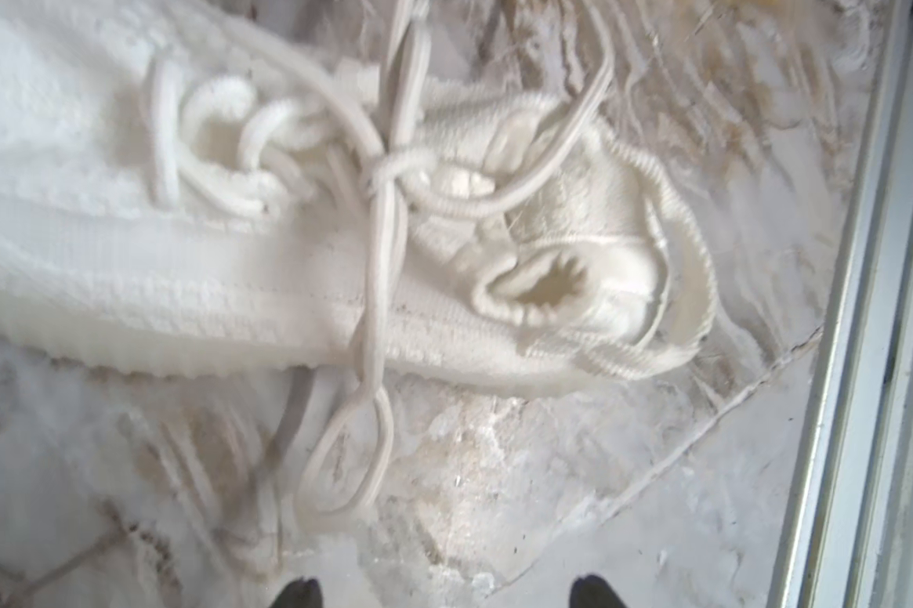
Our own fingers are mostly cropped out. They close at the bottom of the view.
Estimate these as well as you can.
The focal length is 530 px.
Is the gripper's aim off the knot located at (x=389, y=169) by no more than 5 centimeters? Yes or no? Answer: no
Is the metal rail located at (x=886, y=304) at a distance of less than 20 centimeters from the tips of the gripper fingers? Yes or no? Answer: no
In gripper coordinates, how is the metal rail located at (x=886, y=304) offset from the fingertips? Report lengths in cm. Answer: 22 to the right / 3 down / 18 forward
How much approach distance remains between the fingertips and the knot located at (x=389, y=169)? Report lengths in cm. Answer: 5
